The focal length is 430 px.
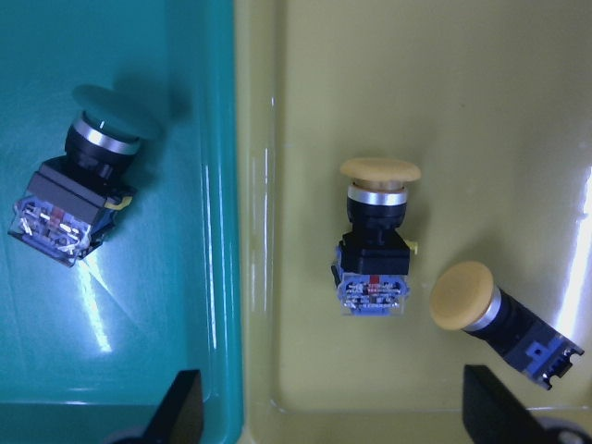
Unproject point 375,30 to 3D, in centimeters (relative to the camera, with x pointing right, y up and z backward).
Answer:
(3.8, 9.3, -21.0)

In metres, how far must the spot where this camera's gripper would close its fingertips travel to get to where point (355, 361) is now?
0.10

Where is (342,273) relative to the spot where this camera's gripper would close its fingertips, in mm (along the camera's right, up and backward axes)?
(11, 32, -54)

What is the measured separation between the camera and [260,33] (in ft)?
0.65

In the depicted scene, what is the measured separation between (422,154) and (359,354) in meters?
0.12

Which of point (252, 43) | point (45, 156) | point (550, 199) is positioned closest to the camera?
point (252, 43)

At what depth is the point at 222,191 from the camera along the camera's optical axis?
198 mm

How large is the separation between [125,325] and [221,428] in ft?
0.25

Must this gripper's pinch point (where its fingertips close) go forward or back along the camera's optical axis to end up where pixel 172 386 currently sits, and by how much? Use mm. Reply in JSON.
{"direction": "back", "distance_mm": 27}

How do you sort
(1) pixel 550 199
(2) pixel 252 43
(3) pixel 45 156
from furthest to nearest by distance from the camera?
(1) pixel 550 199
(3) pixel 45 156
(2) pixel 252 43

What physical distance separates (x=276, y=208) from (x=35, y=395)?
17.8cm

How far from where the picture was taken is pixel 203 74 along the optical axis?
0.20 m

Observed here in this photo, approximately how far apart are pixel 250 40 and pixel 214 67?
0.02 m

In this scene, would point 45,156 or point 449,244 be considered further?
point 449,244

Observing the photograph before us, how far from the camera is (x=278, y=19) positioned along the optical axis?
0.20m

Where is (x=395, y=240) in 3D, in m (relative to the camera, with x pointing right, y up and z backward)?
(0.048, -0.009, -0.214)

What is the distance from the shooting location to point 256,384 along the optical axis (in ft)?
0.78

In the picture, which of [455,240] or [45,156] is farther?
[455,240]

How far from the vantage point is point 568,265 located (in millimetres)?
247

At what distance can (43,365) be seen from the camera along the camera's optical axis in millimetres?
244

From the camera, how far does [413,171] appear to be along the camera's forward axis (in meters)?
0.20

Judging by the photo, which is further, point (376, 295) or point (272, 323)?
point (272, 323)

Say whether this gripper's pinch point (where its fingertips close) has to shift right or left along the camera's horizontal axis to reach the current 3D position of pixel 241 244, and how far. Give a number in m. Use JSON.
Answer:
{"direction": "left", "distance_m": 0.039}

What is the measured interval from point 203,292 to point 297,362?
0.07m

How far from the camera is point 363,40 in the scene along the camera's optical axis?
0.21 m

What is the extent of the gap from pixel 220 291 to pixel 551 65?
20.3 centimetres

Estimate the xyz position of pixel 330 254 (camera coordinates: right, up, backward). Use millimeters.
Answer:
(18, -18, -238)
